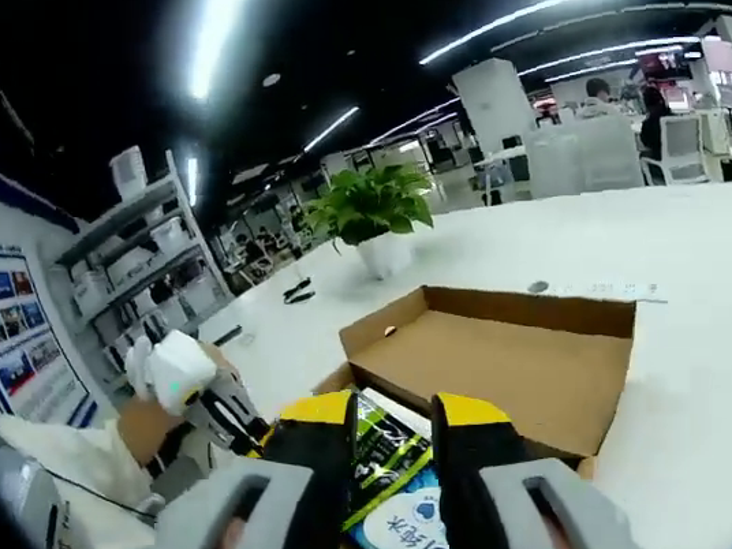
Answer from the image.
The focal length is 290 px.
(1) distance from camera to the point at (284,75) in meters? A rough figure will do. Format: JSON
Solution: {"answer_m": 2.6}
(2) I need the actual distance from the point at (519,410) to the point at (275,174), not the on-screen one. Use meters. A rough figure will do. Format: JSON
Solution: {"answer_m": 5.7}
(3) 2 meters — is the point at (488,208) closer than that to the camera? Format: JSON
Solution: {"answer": true}
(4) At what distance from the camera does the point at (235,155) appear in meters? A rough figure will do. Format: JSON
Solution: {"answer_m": 4.1}
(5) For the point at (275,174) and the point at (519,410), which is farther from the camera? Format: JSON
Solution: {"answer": "point at (275,174)"}
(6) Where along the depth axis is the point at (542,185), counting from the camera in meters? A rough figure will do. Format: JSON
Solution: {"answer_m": 0.9}
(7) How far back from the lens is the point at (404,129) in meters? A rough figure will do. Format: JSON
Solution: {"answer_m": 5.1}
